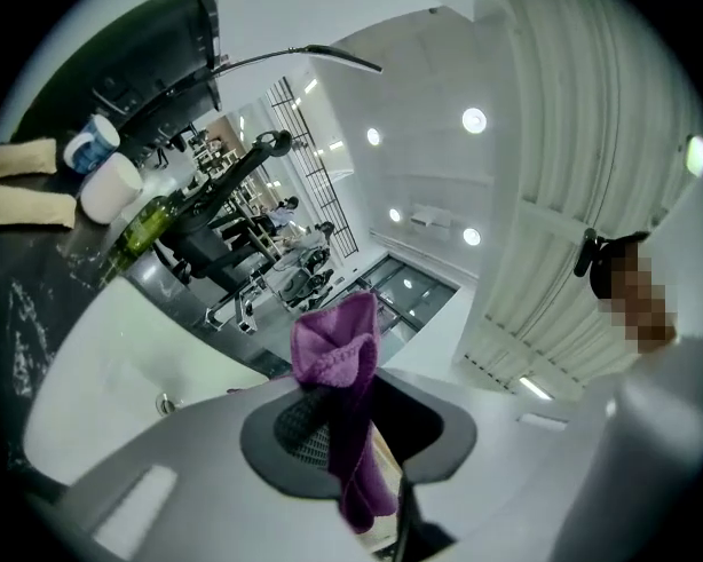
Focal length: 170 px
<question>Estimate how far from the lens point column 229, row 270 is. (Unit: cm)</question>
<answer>88.8 centimetres, roughly.</answer>
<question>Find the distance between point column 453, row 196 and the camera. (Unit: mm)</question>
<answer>Maybe 3736 millimetres.</answer>
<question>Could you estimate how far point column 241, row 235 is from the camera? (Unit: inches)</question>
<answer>107.2 inches from the camera.</answer>
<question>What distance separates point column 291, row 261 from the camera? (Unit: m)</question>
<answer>About 2.011 metres from the camera.</answer>
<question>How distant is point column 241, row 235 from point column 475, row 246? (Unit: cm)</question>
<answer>It comes to 542.6 centimetres.</answer>
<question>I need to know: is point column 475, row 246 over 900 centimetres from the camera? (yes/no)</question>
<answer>No</answer>
